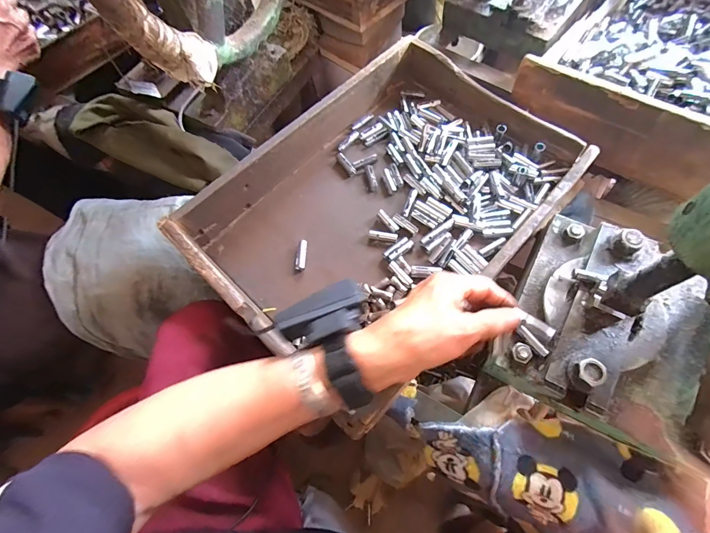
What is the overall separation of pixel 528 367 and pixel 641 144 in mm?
356

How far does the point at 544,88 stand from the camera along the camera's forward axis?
49.6 centimetres

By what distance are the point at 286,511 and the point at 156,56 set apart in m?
0.556

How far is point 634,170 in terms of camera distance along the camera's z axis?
1.549 feet

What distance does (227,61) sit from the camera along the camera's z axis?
19.43 inches

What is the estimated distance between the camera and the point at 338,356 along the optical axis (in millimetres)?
250

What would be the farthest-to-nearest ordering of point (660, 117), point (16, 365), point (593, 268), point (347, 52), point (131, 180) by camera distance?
point (347, 52)
point (131, 180)
point (16, 365)
point (660, 117)
point (593, 268)

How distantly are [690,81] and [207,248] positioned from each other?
0.698 m

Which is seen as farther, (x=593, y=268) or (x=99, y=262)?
(x=99, y=262)

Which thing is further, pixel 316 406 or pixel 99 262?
pixel 99 262

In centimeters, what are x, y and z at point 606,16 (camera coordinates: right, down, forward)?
(46.6, -46.3, 61.4)

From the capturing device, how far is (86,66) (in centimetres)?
68.3

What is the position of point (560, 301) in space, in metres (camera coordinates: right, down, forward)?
(0.223, 0.038, 0.363)

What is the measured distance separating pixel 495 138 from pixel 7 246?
67.5 cm

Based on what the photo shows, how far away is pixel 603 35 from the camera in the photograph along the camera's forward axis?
59.8cm

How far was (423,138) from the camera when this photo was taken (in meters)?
0.498

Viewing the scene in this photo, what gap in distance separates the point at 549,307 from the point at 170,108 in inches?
26.16

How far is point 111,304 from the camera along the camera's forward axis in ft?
1.634

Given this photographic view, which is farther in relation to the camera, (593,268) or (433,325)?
(593,268)

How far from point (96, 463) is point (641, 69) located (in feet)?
2.483

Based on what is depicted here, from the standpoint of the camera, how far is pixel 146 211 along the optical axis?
1.654 feet

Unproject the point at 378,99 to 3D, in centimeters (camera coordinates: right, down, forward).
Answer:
(4.0, -26.7, 55.5)

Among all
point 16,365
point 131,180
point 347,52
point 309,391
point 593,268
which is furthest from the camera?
point 347,52
